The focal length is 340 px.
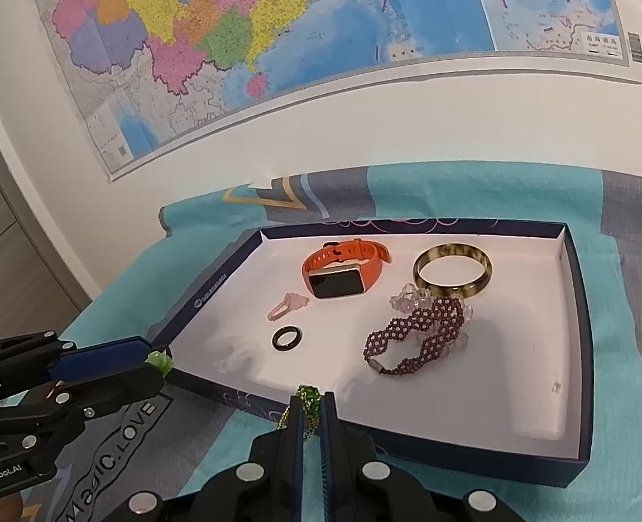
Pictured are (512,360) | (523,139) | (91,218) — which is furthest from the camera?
(91,218)

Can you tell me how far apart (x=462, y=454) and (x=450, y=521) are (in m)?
0.07

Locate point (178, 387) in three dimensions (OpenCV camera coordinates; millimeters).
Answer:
(-115, 98, 243)

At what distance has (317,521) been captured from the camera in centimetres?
13.0

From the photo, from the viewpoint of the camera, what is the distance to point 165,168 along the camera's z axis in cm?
56.9

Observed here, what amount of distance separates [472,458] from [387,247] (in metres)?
0.19

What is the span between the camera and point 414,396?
17.5 cm

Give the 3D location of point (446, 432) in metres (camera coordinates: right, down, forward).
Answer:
(0.065, 0.085, 0.150)

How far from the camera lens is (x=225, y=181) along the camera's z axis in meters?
0.52

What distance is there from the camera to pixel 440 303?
0.20 m

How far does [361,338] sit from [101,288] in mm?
1406

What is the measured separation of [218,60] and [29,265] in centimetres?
123.7

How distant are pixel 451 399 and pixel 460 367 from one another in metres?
0.02

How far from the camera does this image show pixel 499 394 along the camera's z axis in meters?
0.16

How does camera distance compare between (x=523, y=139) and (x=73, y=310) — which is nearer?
(x=523, y=139)

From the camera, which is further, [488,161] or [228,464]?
[488,161]

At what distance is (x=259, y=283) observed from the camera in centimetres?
32.5

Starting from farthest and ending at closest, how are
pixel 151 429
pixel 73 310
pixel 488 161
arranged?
pixel 73 310 > pixel 488 161 > pixel 151 429

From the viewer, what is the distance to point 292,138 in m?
0.42

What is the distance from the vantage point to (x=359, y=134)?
14.62 inches

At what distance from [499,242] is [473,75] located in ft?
0.54

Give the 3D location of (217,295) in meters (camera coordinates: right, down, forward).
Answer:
(-0.097, 0.031, 0.309)

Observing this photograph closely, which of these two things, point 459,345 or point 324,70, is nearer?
point 459,345
